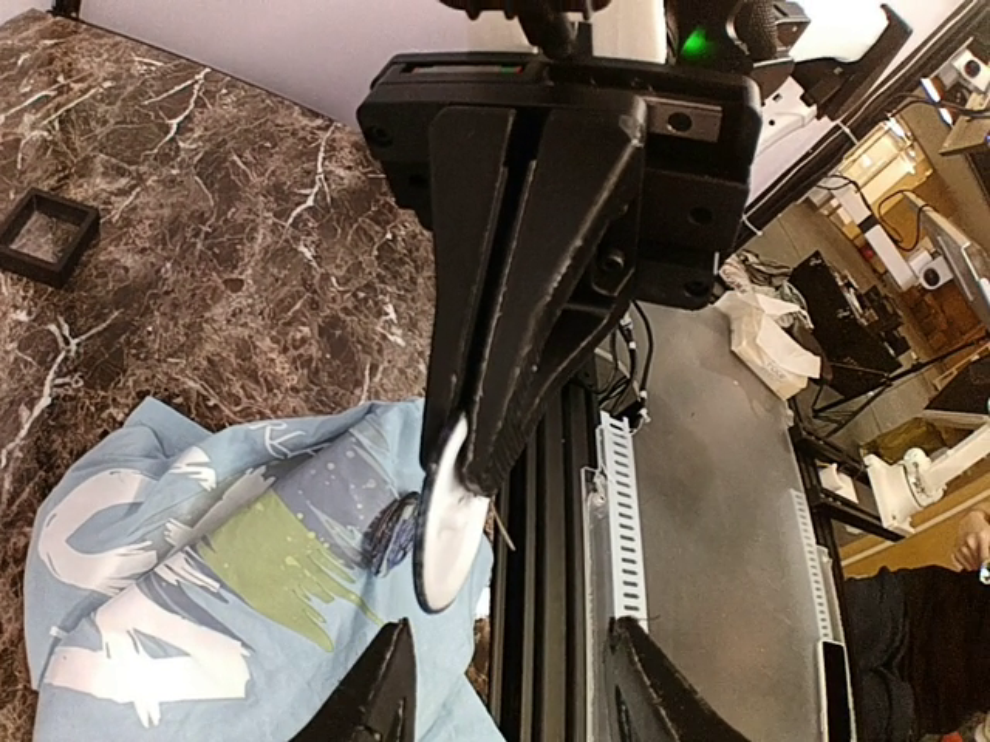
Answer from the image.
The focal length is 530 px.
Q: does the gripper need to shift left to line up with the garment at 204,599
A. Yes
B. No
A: A
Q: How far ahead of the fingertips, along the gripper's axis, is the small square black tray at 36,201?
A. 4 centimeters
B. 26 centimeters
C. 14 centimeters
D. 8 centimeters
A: B
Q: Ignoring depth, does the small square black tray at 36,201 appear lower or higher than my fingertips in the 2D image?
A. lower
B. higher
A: B
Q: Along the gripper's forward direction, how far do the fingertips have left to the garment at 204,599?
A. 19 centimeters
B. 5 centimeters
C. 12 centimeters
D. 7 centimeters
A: D
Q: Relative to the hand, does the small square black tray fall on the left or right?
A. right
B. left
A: B
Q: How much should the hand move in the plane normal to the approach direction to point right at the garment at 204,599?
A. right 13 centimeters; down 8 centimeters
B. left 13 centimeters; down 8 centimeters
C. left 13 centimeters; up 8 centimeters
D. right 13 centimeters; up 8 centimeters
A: B
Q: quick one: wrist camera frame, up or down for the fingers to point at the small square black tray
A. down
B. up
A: B
